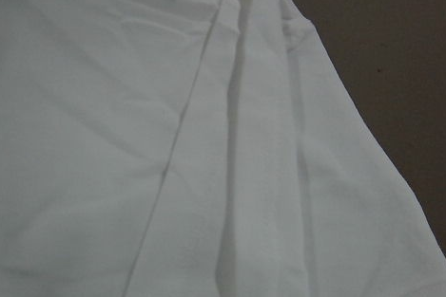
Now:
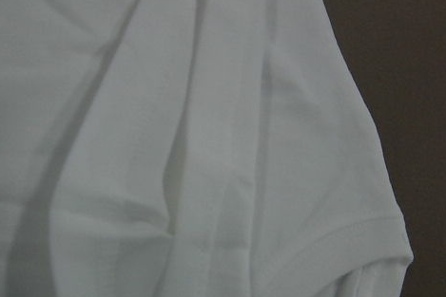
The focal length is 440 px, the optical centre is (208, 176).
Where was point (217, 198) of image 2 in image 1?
[273, 289]
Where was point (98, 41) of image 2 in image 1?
[151, 165]
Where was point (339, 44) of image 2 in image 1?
[365, 121]
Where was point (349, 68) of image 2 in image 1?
[379, 142]
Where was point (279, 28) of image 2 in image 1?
[306, 119]
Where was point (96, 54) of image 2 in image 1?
[151, 177]
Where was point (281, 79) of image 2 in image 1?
[316, 165]
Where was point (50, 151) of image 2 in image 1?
[123, 270]
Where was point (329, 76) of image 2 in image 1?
[361, 153]
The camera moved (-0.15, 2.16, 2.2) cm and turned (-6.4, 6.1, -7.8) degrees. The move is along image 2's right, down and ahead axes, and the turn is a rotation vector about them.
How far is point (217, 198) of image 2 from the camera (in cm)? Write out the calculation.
Same point in image 1: (273, 289)
Lens distortion: small
Without the rotation = (273, 289) rotated by (6.4, -6.1, 7.8) degrees = (213, 242)
Shift in y = 242 - 198 = 44 px
Pixels from centre = 242 - 176 = 66 px
Depth = (focal length · move down - pixels from centre · move ahead) / shift = (440 · 2.16 - 66 · 2.2) / 44 = (950.4 - 145.2) / 44 = 805.2 / 44 = 18.3 cm
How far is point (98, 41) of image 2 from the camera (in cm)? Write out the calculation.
Same point in image 1: (151, 165)
Lens distortion: small
Without the rotation = (151, 165) rotated by (6.4, -6.1, 7.8) degrees = (107, 104)
Shift in y = 104 - 41 = 63 px
Pixels from centre = 104 - 176 = -72 px
Depth = (focal length · move down - pixels from centre · move ahead) / shift = (440 · 2.16 - (-72) · 2.2) / 63 = (950.4 - (-158.4)) / 63 = 1108.8 / 63 = 17.6 cm
